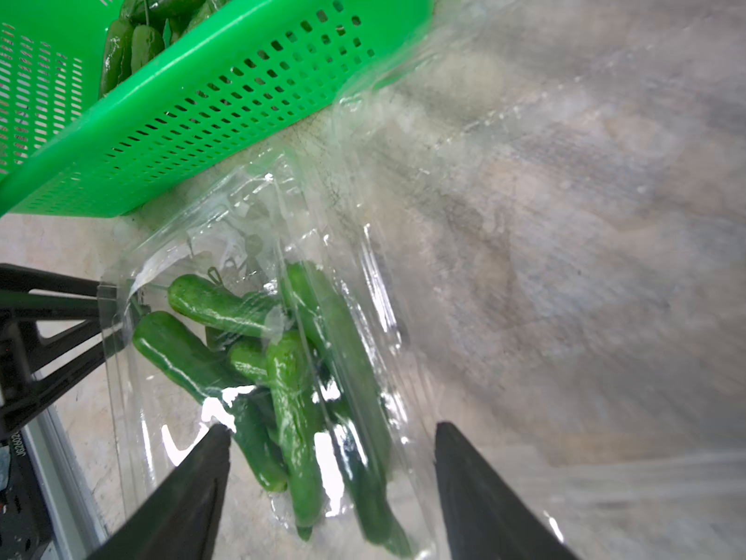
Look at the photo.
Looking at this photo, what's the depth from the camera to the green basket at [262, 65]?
14.3 cm.
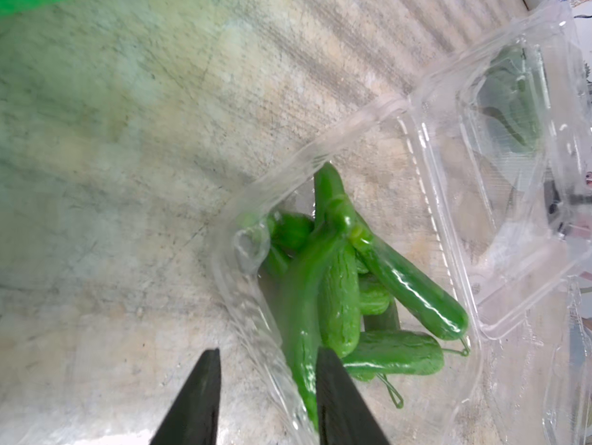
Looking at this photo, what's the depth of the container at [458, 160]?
32.2 cm.
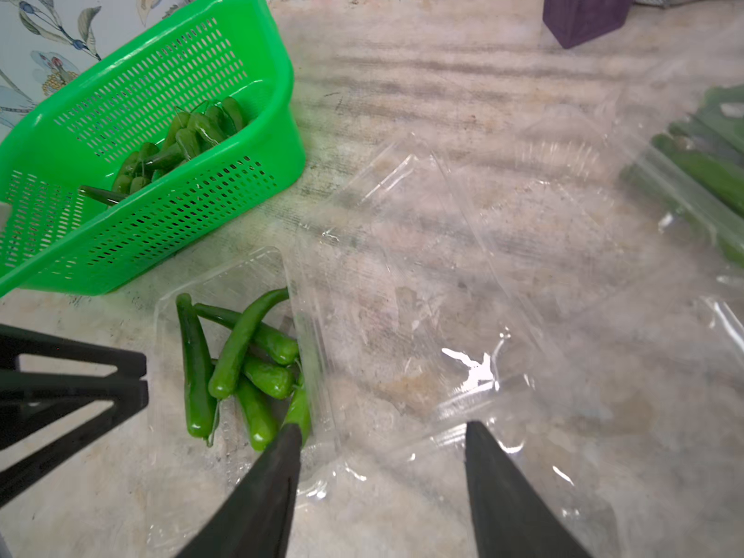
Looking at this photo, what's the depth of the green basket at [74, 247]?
27.2 cm.
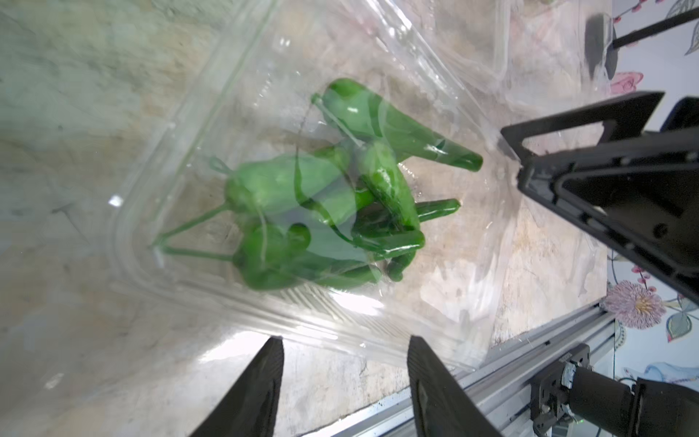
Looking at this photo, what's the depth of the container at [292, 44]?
14.6 cm.
